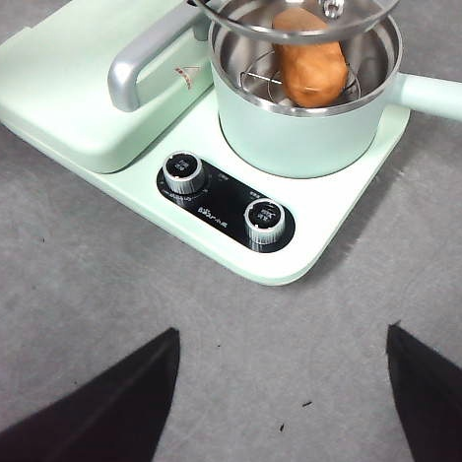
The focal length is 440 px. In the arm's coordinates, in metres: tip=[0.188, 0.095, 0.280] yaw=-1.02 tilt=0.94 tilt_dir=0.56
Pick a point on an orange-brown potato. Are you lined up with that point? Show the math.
Orange-brown potato: at (309, 61)
Spot straight below the gripper: (285, 455)
Gap right in the image ≈ 0.018 m
Gap up in the image ≈ 0.267 m
Image right, in the arm's axes = (cos(yaw), sin(yaw)) = (cos(-1.02), sin(-1.02)) = (0.523, -0.852)
Image up, in the arm's axes = (-sin(yaw), cos(yaw)) = (0.852, 0.523)
Move = gap right * image right + gap up * image up = 0.018 * (0.523, -0.852) + 0.267 * (0.852, 0.523) = (0.237, 0.124) m
Goal = tip + move = (0.188, 0.095) + (0.237, 0.124) = (0.425, 0.219) m
Length of the move = sqrt(0.237^2 + 0.124^2) = 0.267 m
Lined up (within 0.02 m)? 0.267 >= 0.02, so no
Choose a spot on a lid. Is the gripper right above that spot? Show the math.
Lid: at (295, 18)
Spot straight below the gripper: (285, 455)
Gap right in the image ≈ 0.007 m
Gap up in the image ≈ 0.303 m
Image right, in the arm's axes = (cos(yaw), sin(yaw)) = (cos(-1.02), sin(-1.02)) = (0.523, -0.852)
Image up, in the arm's axes = (-sin(yaw), cos(yaw)) = (0.852, 0.523)
Move = gap right * image right + gap up * image up = 0.007 * (0.523, -0.852) + 0.303 * (0.852, 0.523) = (0.262, 0.153) m
Goal = tip + move = (0.188, 0.095) + (0.262, 0.153) = (0.450, 0.248) m
Length of the move = sqrt(0.262^2 + 0.153^2) = 0.303 m
Lined up (within 0.02 m)? 0.303 >= 0.02, so no
